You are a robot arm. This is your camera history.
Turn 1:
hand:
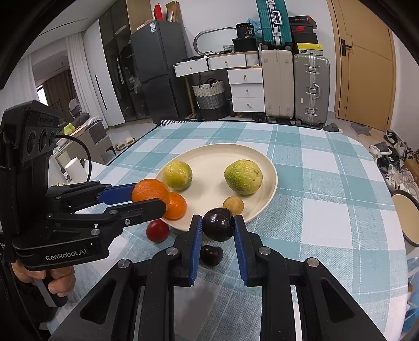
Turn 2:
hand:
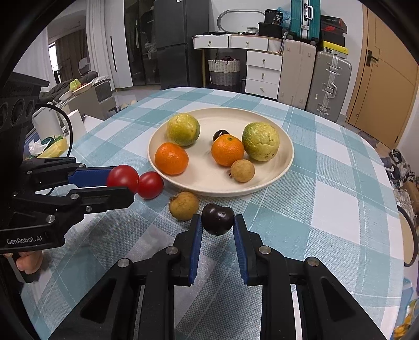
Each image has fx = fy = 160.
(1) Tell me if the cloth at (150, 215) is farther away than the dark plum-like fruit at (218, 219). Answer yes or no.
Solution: yes
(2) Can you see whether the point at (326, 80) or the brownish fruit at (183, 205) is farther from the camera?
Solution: point at (326, 80)
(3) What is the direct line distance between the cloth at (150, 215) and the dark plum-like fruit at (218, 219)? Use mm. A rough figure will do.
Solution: 88
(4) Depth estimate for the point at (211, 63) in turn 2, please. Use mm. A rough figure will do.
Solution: 1489
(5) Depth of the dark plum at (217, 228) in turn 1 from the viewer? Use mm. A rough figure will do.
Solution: 120
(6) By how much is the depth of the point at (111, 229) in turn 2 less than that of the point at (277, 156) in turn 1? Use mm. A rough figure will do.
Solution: 166
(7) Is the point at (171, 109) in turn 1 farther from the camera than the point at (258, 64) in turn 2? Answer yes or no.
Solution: yes
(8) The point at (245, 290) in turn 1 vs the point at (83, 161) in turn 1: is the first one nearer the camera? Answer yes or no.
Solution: yes
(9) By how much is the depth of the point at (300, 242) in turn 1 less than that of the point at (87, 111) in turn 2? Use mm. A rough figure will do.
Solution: 683
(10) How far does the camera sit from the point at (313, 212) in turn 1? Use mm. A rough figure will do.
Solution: 203
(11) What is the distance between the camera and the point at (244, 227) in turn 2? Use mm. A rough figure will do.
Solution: 102
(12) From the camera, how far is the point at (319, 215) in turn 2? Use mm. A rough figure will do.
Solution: 162
